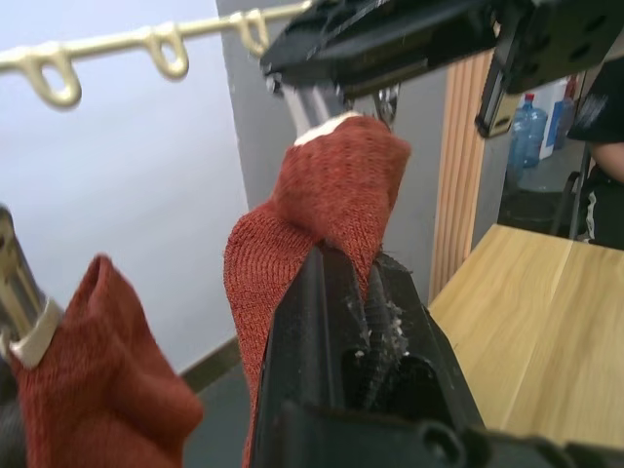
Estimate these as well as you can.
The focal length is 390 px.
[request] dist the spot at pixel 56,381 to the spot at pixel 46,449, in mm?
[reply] About 21 millimetres, straight-line.
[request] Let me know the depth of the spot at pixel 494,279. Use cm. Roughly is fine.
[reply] The spot at pixel 494,279 sits about 40 centimetres away.
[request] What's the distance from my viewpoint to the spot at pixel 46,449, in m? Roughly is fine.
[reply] I'd say 0.11 metres.
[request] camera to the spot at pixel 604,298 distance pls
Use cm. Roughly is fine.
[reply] 34 centimetres, roughly.
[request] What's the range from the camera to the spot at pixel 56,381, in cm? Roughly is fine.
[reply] I'd estimate 11 centimetres.
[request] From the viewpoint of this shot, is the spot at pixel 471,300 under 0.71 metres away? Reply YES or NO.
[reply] YES
